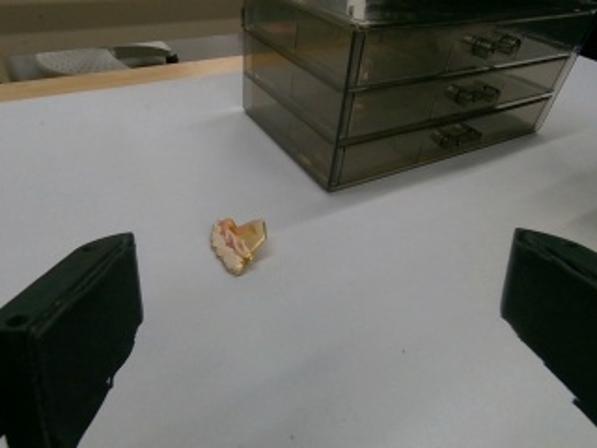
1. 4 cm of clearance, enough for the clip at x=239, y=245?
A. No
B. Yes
B
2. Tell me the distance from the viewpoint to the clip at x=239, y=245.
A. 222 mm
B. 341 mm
A
